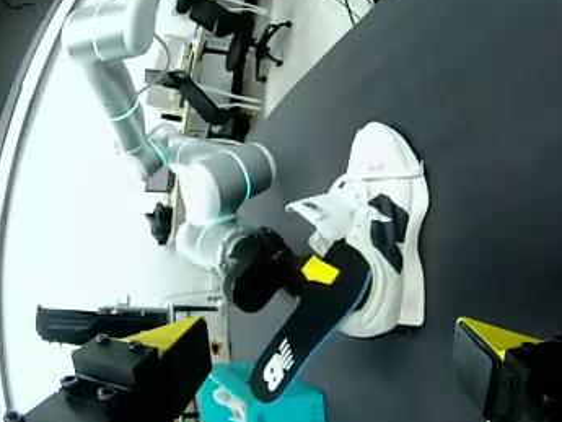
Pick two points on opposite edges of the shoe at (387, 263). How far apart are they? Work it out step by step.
Actual span ~ 22.1 cm
Edge pixels: (347, 170), (415, 327)
Apparent span = sqrt((415 - 347)**2 + (327 - 170)**2) = 171 px
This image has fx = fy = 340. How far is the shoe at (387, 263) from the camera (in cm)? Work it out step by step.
Distance = focal length * actual span / apparent span = 340 * 22.1 / 171 = 43.9 cm
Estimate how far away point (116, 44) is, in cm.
49.3
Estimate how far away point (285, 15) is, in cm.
319.8
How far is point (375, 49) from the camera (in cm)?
56.6
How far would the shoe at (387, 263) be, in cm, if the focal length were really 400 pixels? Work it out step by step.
Distance = focal length * actual span / apparent span = 400 * 22.1 / 171 = 51.7 cm
